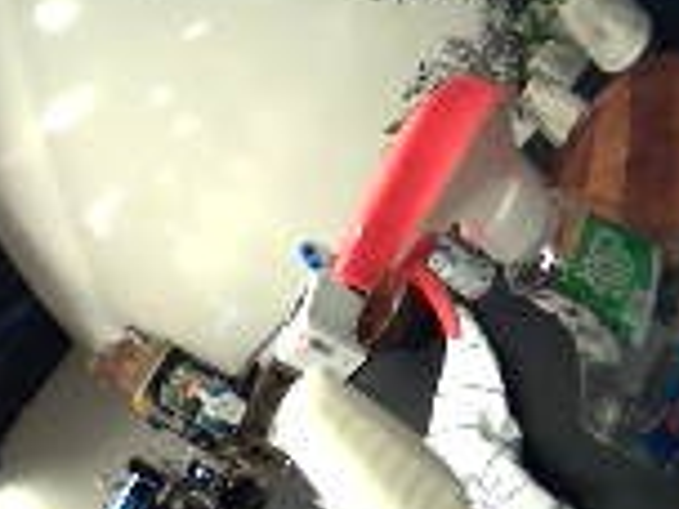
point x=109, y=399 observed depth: 453.5 centimeters
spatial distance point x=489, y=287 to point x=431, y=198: 45.8 centimeters
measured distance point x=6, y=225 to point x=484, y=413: 385.9 centimeters
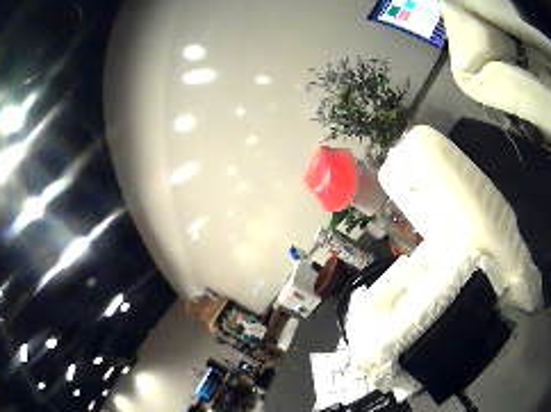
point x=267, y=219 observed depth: 113.1 centimeters
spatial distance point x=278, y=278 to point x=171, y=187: 127.8 centimeters
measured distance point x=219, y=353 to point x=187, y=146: 553.1 centimeters
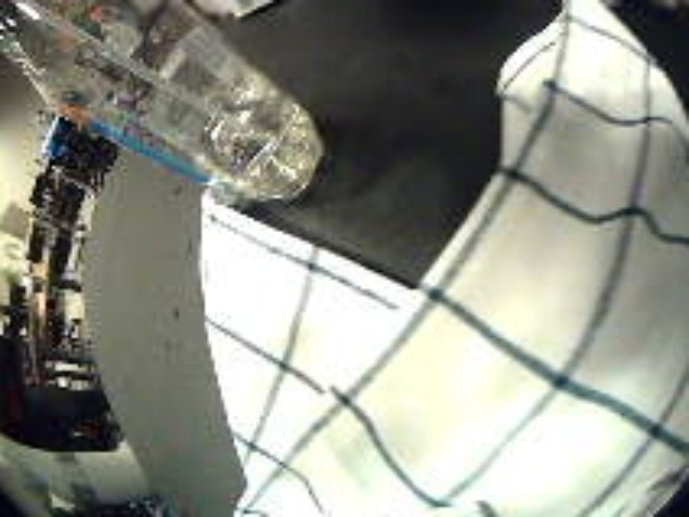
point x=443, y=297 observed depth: 8.5 centimeters
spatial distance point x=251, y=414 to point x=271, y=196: 11.7 centimeters
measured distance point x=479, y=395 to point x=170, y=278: 21.6 centimeters
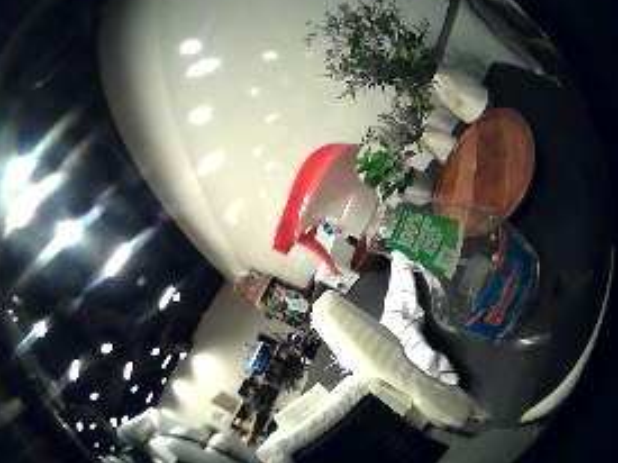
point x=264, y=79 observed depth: 54.8 centimeters
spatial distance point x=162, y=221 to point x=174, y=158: 219.8 centimeters
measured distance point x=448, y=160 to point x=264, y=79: 73.7 centimeters
